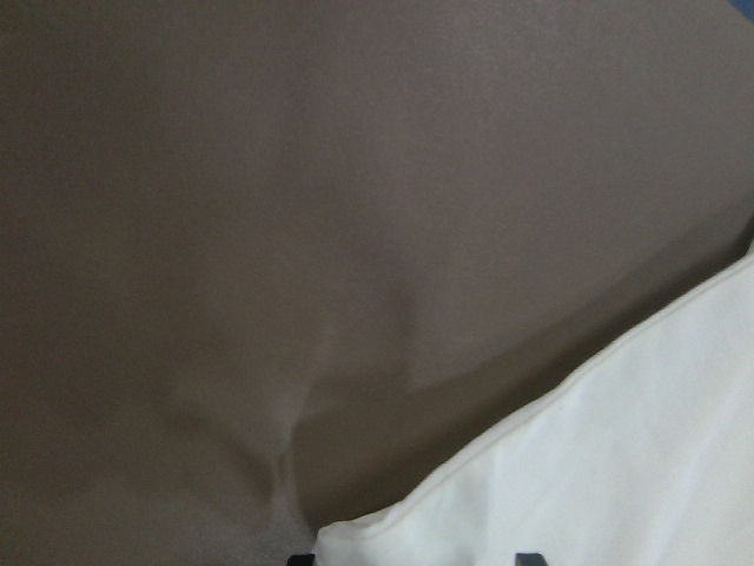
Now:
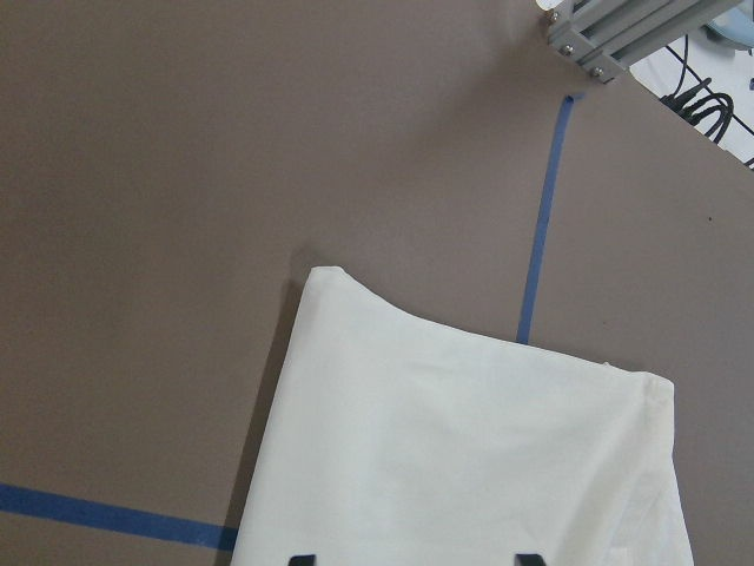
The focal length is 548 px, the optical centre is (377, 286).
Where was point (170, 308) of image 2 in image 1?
out of view
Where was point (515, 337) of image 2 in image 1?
out of view
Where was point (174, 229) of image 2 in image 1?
out of view
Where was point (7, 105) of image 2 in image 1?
out of view
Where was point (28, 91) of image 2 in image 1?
out of view
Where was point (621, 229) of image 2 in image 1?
out of view
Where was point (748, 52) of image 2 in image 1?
out of view
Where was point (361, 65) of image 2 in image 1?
out of view
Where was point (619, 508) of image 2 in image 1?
out of view
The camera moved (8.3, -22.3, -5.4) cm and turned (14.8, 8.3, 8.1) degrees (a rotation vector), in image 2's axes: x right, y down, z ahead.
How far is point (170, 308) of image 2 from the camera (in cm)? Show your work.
In image 1: out of view, so can't triangulate
Depth ≈ 26.2 cm
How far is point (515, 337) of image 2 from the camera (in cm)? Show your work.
In image 1: out of view, so can't triangulate
Depth ≈ 36.0 cm
